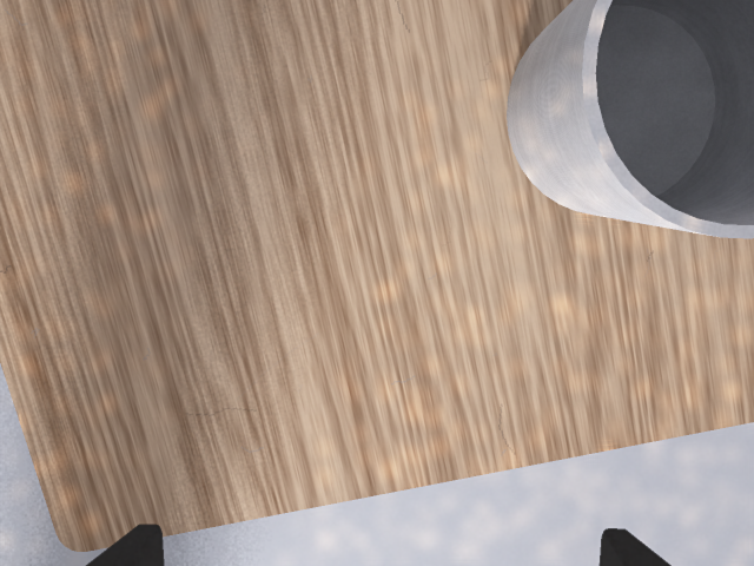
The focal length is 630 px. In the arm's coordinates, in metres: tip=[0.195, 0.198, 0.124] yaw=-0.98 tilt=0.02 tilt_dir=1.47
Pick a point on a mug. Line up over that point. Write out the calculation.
Mug: pixel (649, 112)
Going straight down, the gripper lands at: (387, 358)
Gap right in the picture ≈ 0.092 m
Gap up in the picture ≈ 0.092 m
Picture right, in the arm's axes = (cos(yaw), sin(yaw)) = (cos(-0.98), sin(-0.98)) = (0.557, -0.830)
Picture up, in the arm's axes = (-sin(yaw), cos(yaw)) = (0.830, 0.557)
Move = gap right × picture right + gap up × picture up = 0.092 × (0.557, -0.830) + 0.092 × (0.830, 0.557) = (0.128, -0.025) m
Goal = tip + move = (0.195, 0.198) + (0.128, -0.025) = (0.323, 0.173) m
Distance to move = √(0.128² + (-0.025)²) = 0.130 m
Lined up before moving (within 0.02 m)? 0.130 ≥ 0.02, so no
